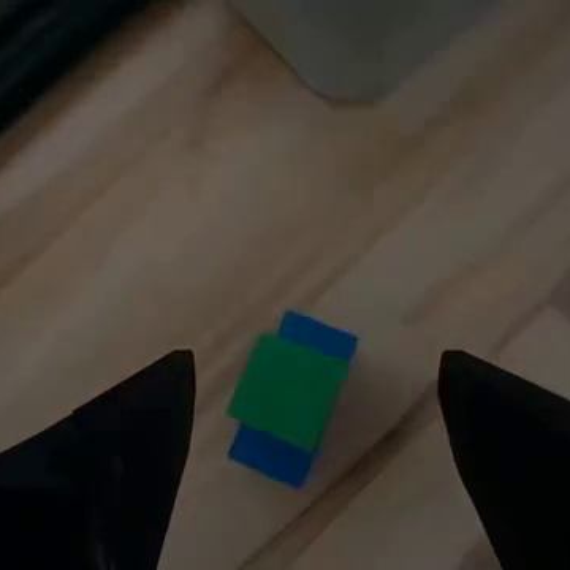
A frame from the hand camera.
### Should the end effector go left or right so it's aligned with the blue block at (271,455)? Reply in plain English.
Hmm, left.

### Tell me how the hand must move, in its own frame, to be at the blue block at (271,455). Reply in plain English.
You'd move 1.2 cm left, 6.9 cm down and 6.4 cm forward.

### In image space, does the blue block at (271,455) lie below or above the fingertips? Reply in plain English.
In the 2D image, the blue block at (271,455) is below the fingertips.

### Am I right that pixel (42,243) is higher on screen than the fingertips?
Yes.

